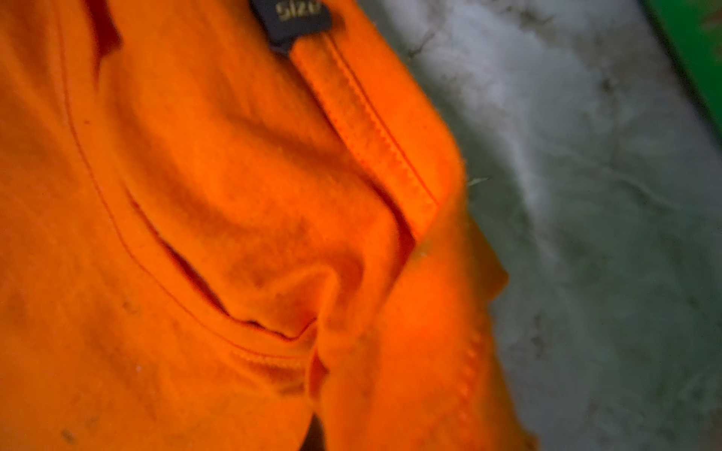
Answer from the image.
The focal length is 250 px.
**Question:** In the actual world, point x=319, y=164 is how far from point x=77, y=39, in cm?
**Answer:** 9.2 cm.

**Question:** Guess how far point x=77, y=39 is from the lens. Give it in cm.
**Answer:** 8.5 cm.

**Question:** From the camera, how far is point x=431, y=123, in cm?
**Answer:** 7.6 cm.

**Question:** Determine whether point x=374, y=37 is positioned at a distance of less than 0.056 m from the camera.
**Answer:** No.

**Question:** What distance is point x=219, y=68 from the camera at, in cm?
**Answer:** 7.3 cm.

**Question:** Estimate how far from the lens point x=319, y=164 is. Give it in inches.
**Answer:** 3.0 in.

